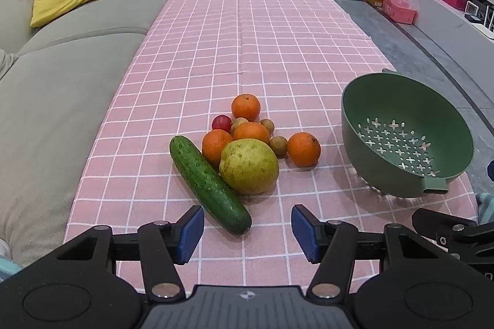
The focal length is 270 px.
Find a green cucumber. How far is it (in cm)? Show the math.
Location: (212, 191)
Edges: (196, 195), (219, 176)
Apparent span = sqrt((219 - 196)^2 + (195 - 176)^2) = 30 px
Actual span: about 3.4 cm
Distance = focal length * actual span / apparent span = 270 * 3.4 / 30 = 30.6 cm
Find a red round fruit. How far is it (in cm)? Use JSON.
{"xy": [222, 122], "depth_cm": 38.3}
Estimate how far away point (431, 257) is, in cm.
6.6
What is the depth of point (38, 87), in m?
0.518
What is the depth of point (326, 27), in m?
0.661
